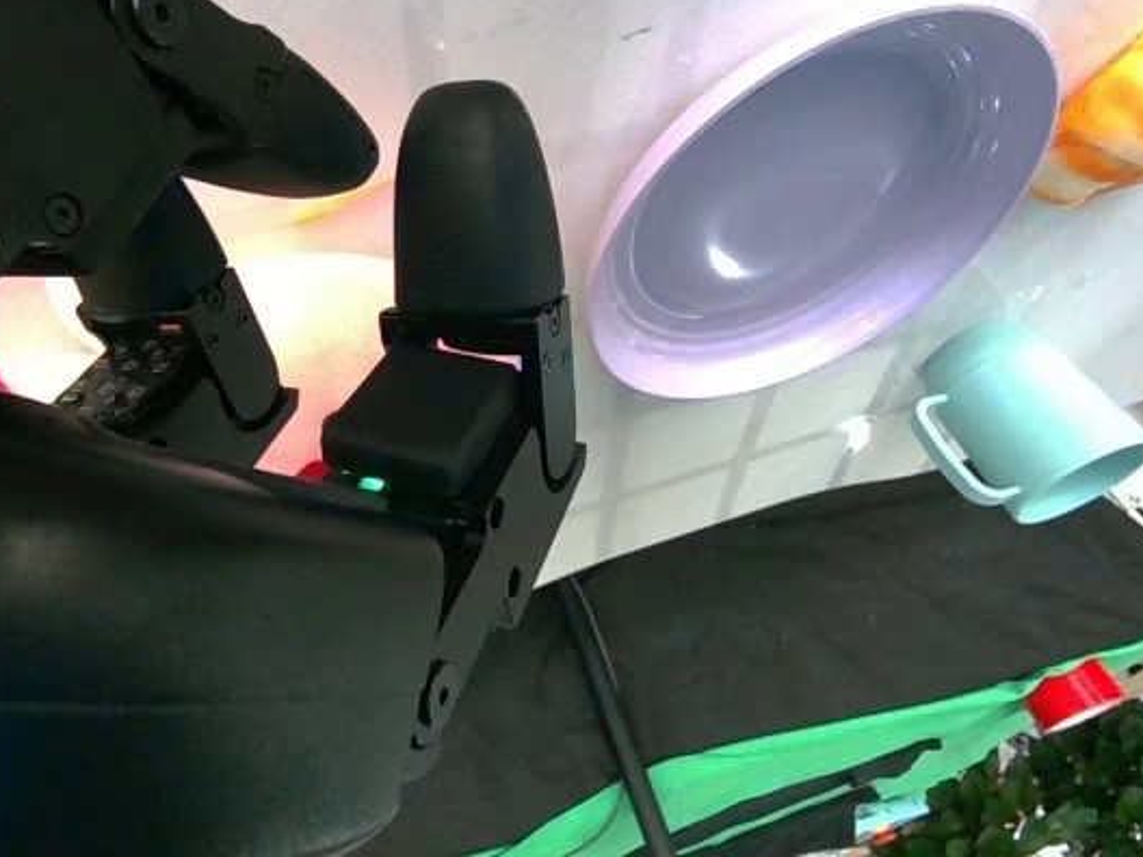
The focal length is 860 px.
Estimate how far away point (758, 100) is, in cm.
30.9
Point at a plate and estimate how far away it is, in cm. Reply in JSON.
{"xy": [815, 198], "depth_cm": 36.3}
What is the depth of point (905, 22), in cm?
27.0
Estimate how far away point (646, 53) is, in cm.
28.8
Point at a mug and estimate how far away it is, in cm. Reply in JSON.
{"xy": [1046, 436], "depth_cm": 42.8}
